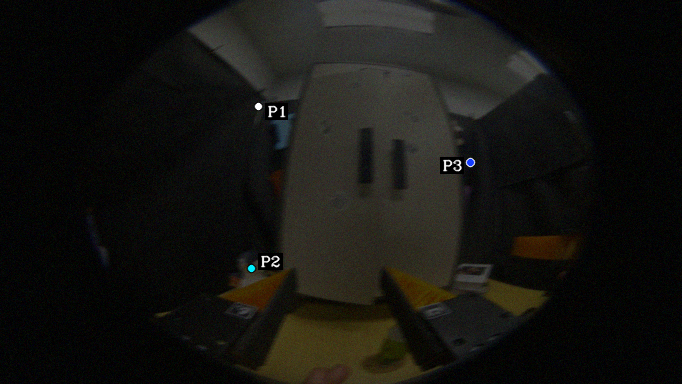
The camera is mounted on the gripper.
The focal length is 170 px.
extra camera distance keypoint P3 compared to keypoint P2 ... 46.4 centimetres
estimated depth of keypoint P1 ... 122.2 centimetres
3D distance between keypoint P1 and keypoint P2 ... 147.3 centimetres
